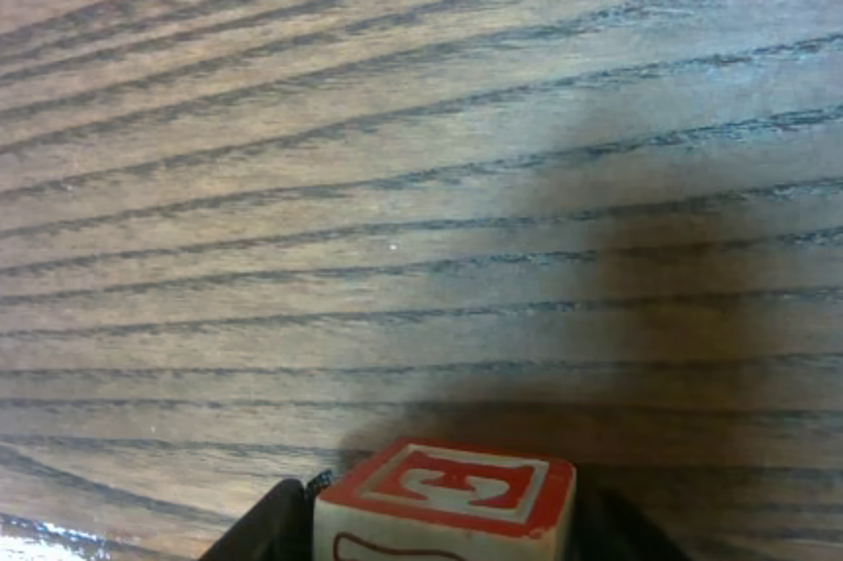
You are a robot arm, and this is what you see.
fingertips to the cube - 0.02 m.
